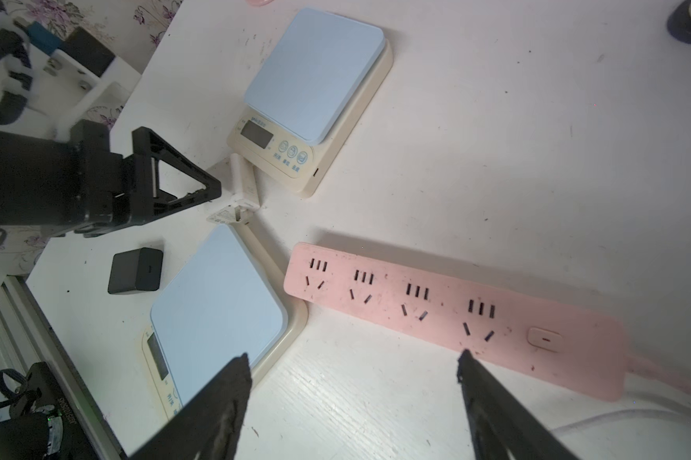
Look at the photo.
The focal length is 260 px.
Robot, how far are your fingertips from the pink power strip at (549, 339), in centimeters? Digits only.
13.4
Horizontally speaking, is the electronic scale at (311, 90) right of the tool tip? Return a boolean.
False
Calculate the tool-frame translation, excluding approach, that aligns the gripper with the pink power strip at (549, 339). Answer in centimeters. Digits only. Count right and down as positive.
11.8, 4.0
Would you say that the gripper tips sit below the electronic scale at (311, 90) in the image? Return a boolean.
True
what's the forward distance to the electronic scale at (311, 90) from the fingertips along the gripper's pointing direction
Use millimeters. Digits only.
232
